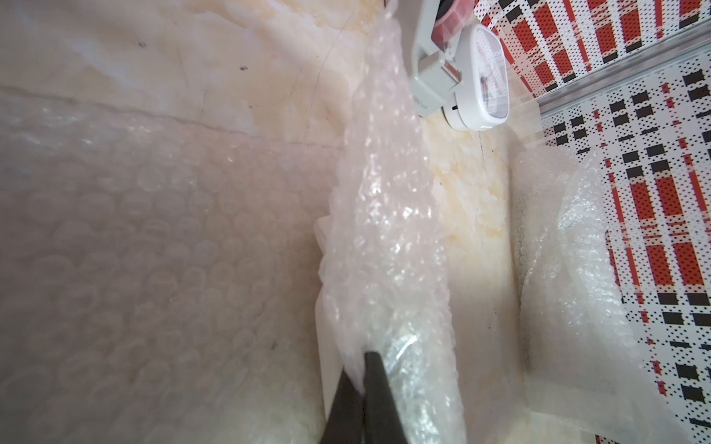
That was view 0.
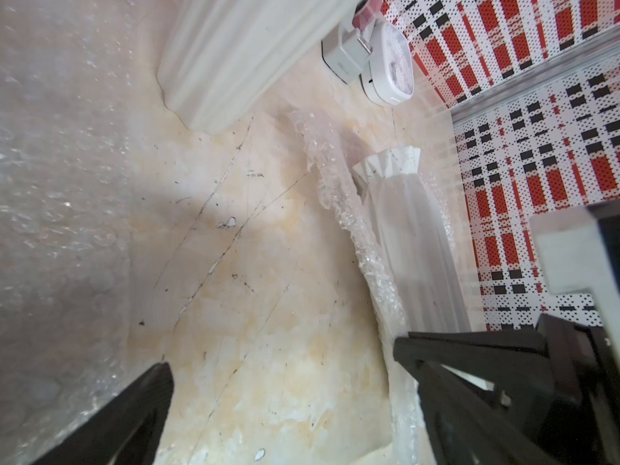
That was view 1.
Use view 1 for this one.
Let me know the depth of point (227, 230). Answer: 18.0 cm
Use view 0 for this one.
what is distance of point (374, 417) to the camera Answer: 6.4 cm
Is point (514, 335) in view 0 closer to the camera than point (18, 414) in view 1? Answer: no
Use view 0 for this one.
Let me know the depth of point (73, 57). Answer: 9.5 cm
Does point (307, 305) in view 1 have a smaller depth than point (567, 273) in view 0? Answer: yes
